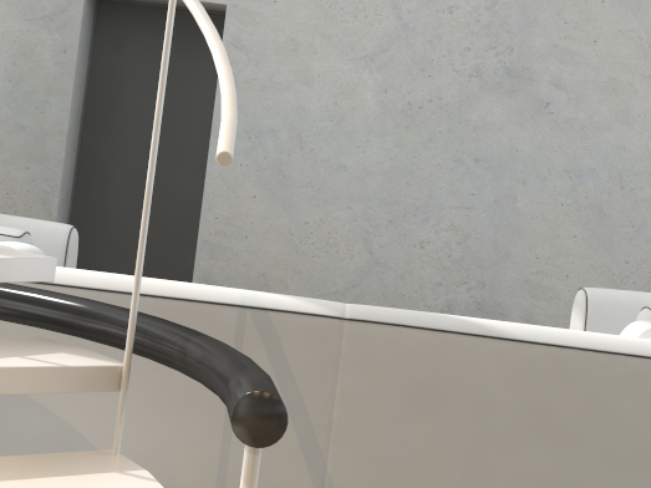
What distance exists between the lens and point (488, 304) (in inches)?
277

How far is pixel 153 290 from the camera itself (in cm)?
327

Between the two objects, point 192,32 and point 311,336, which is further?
point 192,32

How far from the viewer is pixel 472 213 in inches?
276

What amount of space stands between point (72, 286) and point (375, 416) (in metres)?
0.97

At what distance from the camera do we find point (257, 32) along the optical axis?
691 centimetres

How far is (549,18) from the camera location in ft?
22.7

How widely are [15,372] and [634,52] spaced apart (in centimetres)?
549

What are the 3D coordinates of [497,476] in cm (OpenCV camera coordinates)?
(50, 68, 330)

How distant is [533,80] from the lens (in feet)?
22.8

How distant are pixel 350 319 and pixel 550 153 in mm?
4030

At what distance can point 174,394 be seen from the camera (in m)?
3.27

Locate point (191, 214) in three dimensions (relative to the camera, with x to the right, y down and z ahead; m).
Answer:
(-0.89, -0.20, 7.32)

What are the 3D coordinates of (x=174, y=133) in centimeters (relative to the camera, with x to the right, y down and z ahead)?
(-100, -73, 729)

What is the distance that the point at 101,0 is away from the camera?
7.22 metres

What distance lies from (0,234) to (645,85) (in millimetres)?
4223

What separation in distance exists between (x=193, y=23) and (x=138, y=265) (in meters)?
5.00

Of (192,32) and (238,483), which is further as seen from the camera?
(192,32)

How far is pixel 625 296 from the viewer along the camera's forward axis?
5.50 metres

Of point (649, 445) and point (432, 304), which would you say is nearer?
point (649, 445)

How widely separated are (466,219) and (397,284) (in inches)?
23.5
